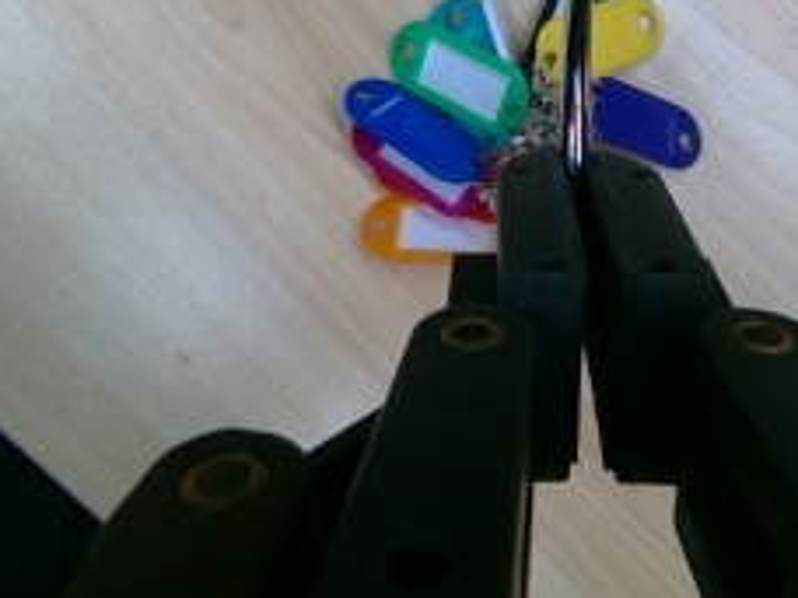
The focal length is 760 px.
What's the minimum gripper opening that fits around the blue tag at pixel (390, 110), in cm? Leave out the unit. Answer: 1.6
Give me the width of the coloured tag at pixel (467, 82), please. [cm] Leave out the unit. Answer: 2.0
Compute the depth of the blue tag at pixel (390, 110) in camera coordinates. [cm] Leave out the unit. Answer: 22.2
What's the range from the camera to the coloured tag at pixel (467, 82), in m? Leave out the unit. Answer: 0.223
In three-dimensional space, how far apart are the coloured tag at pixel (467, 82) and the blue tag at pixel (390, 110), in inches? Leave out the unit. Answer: 0.9
